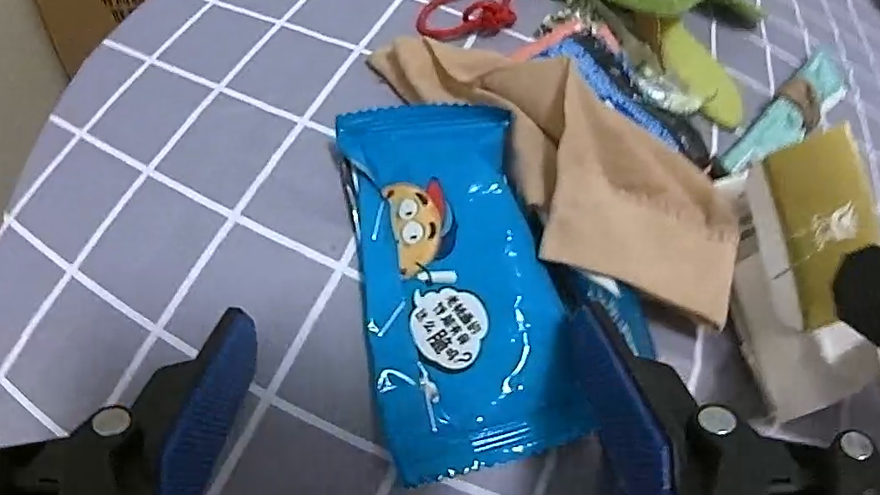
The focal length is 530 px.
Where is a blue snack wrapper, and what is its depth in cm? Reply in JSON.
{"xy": [471, 373], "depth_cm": 11.3}
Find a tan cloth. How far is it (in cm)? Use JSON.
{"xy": [628, 210], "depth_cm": 12.6}
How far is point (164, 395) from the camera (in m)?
0.081
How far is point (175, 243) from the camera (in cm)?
13.4
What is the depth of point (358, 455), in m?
0.108
